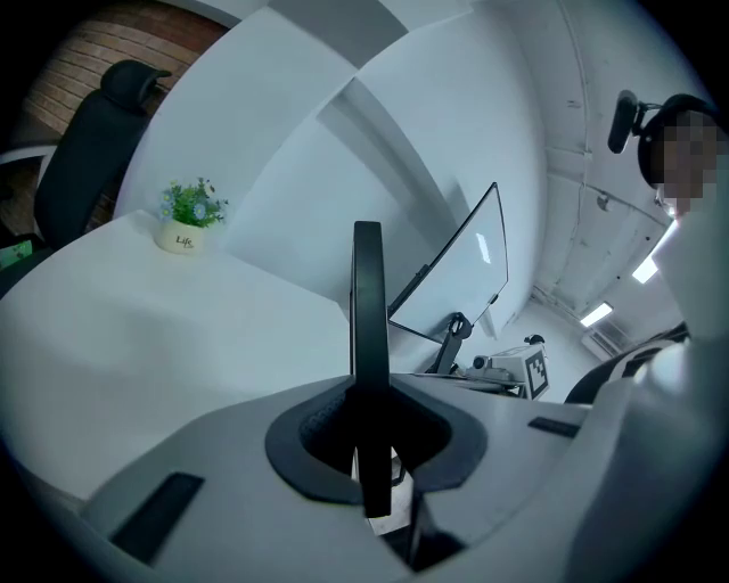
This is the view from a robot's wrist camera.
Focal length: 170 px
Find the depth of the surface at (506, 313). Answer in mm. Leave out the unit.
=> 2909
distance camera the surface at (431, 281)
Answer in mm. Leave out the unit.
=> 814
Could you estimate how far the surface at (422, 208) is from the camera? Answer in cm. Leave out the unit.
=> 91.7
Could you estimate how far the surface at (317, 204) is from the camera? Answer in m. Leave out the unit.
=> 0.672
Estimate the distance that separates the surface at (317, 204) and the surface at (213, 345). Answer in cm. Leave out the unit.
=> 64.4
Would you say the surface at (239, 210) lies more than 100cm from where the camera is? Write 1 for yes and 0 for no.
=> 0
